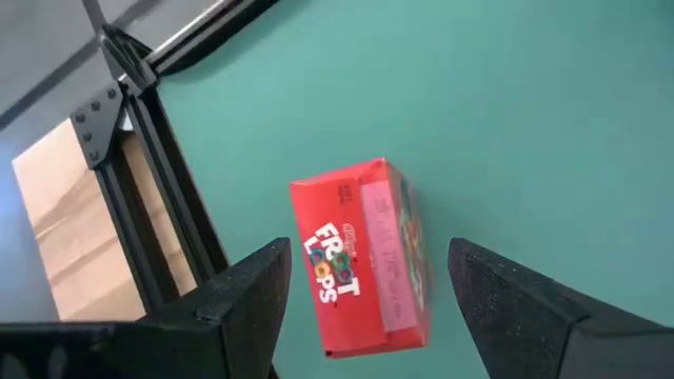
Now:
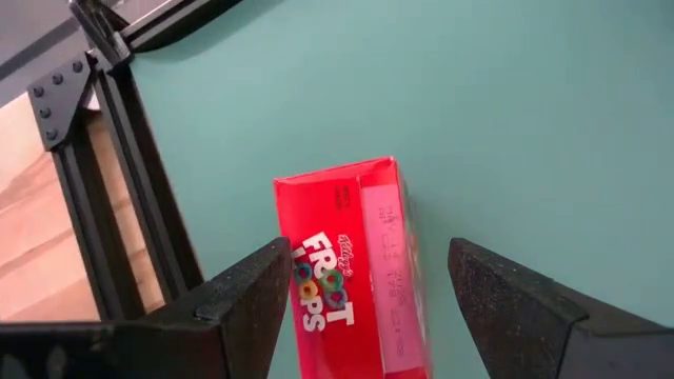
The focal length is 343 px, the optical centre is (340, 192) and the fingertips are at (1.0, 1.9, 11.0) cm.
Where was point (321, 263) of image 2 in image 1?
[331, 248]
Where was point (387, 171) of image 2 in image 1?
[379, 170]
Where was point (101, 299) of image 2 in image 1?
[146, 297]
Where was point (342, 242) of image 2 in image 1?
[347, 230]
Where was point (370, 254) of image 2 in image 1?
[370, 238]
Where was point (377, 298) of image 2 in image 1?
[377, 273]
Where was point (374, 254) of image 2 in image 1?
[373, 238]
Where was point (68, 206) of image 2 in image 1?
[112, 217]
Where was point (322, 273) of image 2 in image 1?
[332, 255]
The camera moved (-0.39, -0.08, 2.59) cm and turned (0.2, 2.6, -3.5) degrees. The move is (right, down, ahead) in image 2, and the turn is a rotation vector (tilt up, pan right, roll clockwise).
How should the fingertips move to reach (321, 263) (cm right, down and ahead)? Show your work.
In image 1: (331, 248)
Lens distortion: small
Without the rotation = (331, 248) rotated by (-0.2, -2.6, 3.5) degrees = (312, 248)
Parallax in y = 248 - 263 = -15 px
Pixels from centre = 248 - 192 = 56 px
Depth = (focal length * move down - pixels from centre * move ahead) / parallax = (343 * (-0.08) - 56 * 2.59) / (-15) = (-27.44 - 145.04) / (-15) = -172.48 / (-15) = 11.5 cm
Right of the camera = (x - centre x) * depth / focal length = (321 - 340) * 11.5 / 343 = -0.6 cm
Down from the camera = (y - centre y) * depth / focal length = (263 - 192) * 11.5 / 343 = 2.4 cm
Offset = (right, down, depth) - fingertips = (-0.6, 2.4, 11.5) - (1.0, 1.9, 11.0) = (-1.6, 0.5, 0.5) cm
Would closing now pinch that exact spot? yes
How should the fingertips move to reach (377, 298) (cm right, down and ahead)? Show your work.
In image 1: (377, 273)
Lens distortion: small
Without the rotation = (377, 273) rotated by (-0.2, -2.6, 3.5) degrees = (356, 276)
Parallax in y = 276 - 298 = -22 px
Pixels from centre = 276 - 192 = 84 px
Depth = (focal length * move down - pixels from centre * move ahead) / parallax = (343 * (-0.08) - 84 * 2.59) / (-22) = (-27.44 - 217.56) / (-22) = -245 / (-22) = 11.1 cm
Right of the camera = (x - centre x) * depth / focal length = (377 - 340) * 11.1 / 343 = 1.2 cm
Down from the camera = (y - centre y) * depth / focal length = (298 - 192) * 11.1 / 343 = 3.4 cm
Offset = (right, down, depth) - fingertips = (1.2, 3.4, 11.1) - (1.0, 1.9, 11.0) = (0.2, 1.5, 0.1) cm
Would closing now pinch that exact spot? maybe
